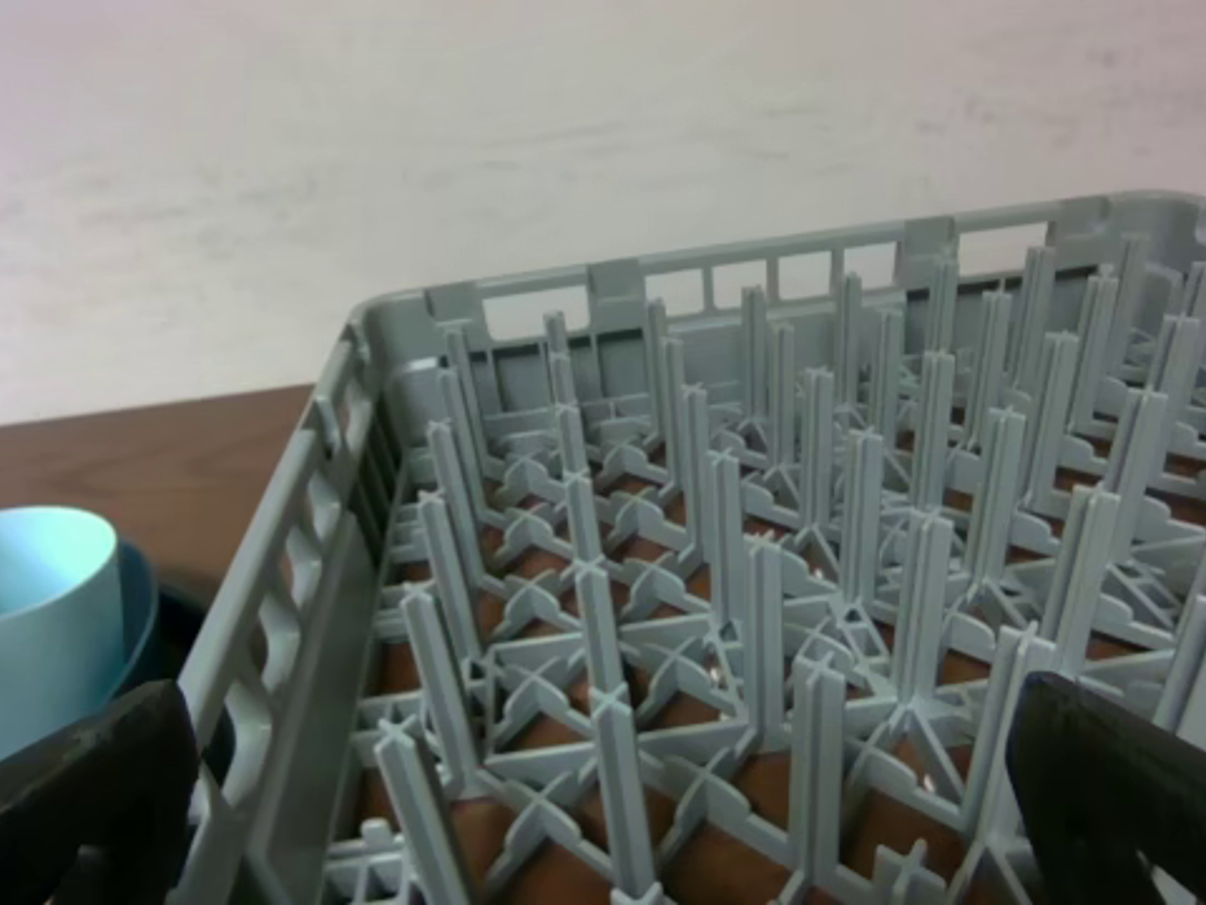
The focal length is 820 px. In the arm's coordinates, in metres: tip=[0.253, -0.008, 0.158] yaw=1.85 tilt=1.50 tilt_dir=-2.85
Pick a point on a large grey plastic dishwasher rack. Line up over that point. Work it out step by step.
Large grey plastic dishwasher rack: pixel (729, 476)
Spot straight below the gripper: below the picture
Offset right in the picture ≈ 0.037 m
Offset up in the picture ≈ 0.199 m
Picture right, in the arm's axes = (cos(yaw), sin(yaw)) = (cos(1.85), sin(1.85)) = (-0.276, 0.961)
Picture up, in the arm's axes = (-sin(yaw), cos(yaw)) = (-0.961, -0.276)
Move = offset right × picture right + offset up × picture up = 0.037 × (-0.276, 0.961) + 0.199 × (-0.961, -0.276) = (-0.201, -0.019) m
Target = tip + move = (0.253, -0.008) + (-0.201, -0.019) = (0.052, -0.027) m
Distance to move = √((-0.201)² + (-0.019)²) = 0.202 m
Lined up before moving (within 0.02 m)? 0.202 ≥ 0.02, so no
